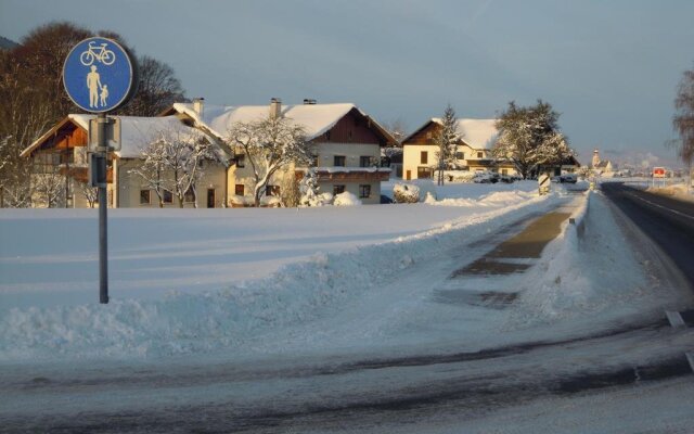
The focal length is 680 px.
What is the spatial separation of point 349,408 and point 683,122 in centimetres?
7360

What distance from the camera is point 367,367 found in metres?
6.80

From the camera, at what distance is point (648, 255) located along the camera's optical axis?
673 inches

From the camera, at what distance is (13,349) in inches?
272

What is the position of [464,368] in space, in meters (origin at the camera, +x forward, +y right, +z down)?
(6.83, 1.18, 1.52)

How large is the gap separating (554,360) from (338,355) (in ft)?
7.53

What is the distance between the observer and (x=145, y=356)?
7.00 meters

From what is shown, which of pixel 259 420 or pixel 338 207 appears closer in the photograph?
pixel 259 420

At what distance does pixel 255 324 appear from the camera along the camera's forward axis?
8.47m

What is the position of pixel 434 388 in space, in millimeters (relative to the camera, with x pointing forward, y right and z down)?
(6129, 789, 1553)

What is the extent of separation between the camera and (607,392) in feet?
20.2

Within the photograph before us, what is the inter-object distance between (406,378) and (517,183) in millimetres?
68951

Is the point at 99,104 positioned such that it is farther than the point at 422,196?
No

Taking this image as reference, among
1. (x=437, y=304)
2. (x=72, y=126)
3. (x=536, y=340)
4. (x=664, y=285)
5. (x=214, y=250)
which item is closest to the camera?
(x=536, y=340)

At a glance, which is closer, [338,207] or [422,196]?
[338,207]

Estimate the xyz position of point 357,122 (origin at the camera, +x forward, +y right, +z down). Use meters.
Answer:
(53.03, 0.81, -7.42)

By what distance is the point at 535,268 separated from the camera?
13.8 metres

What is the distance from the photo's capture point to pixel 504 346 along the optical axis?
7.79 metres

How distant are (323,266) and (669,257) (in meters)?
9.84

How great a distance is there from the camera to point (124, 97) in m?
8.49

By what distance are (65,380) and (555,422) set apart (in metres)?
4.29

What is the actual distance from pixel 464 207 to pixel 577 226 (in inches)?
797

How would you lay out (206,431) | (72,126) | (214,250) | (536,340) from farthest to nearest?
1. (72,126)
2. (214,250)
3. (536,340)
4. (206,431)
